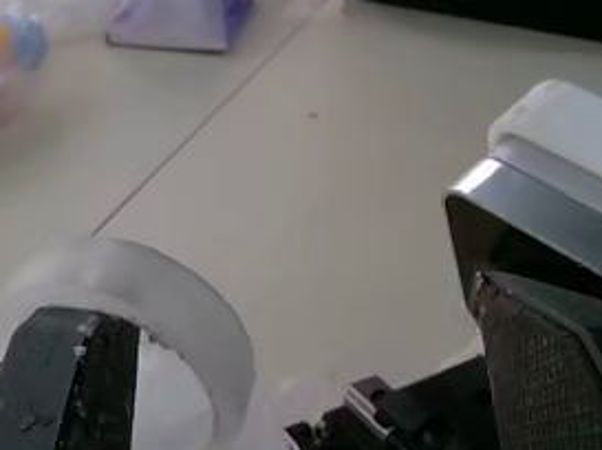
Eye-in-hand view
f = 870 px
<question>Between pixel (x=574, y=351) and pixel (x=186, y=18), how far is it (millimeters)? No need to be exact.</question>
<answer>About 605 millimetres.</answer>
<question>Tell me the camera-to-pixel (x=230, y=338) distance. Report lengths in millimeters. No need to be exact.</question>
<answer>About 112 millimetres.</answer>
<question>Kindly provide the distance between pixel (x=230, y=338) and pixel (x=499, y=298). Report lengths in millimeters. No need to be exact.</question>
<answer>About 34 millimetres.</answer>
